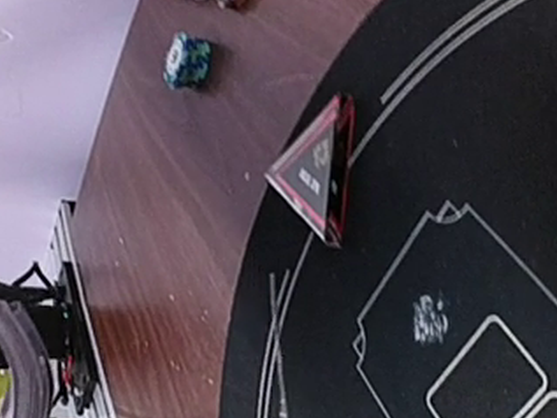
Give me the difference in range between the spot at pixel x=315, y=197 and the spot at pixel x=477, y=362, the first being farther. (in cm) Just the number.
8.6
